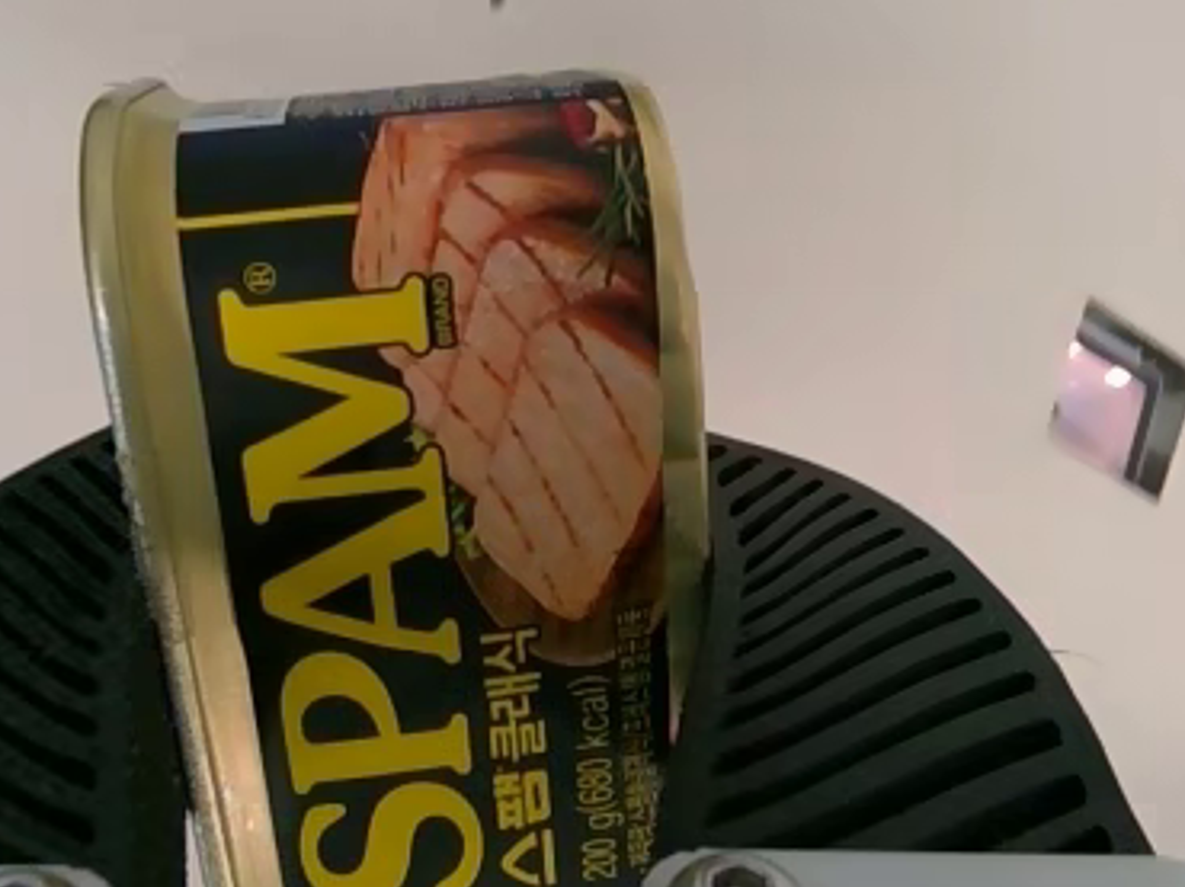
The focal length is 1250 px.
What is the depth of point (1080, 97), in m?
0.424
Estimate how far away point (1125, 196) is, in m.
0.433
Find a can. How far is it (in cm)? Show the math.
Pixel: (395, 318)
Edges: (144, 570), (703, 482)
Apparent size = sqrt((703 - 144)**2 + (570 - 482)**2) = 566 px
Physical size ~ 4.8 cm
Distance from the camera = focal length * physical size / apparent size = 1250 * 4.8 / 566 = 10.6 cm
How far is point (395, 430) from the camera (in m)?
0.103
